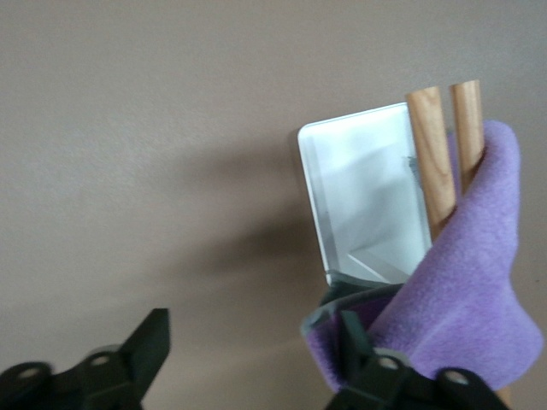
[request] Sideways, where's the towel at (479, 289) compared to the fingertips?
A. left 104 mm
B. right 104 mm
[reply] B.
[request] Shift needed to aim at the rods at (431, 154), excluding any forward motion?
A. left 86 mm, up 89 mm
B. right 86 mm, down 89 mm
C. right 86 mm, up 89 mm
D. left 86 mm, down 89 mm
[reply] C.
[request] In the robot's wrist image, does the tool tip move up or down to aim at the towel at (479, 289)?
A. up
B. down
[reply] A.
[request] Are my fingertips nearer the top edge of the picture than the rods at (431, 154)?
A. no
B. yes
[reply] A.
